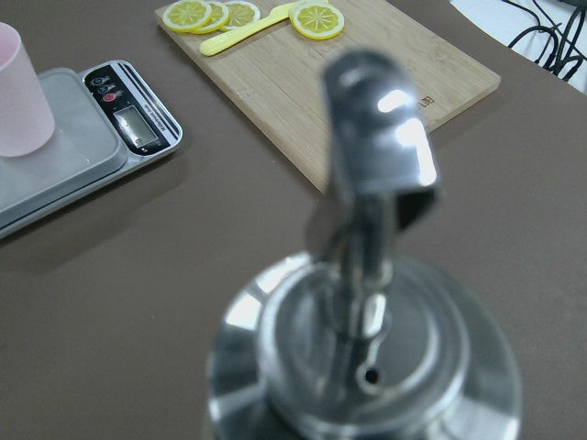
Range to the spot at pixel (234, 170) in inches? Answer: approximately 15.7 inches
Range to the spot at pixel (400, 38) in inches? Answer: approximately 18.8 inches
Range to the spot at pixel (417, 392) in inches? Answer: approximately 5.0 inches
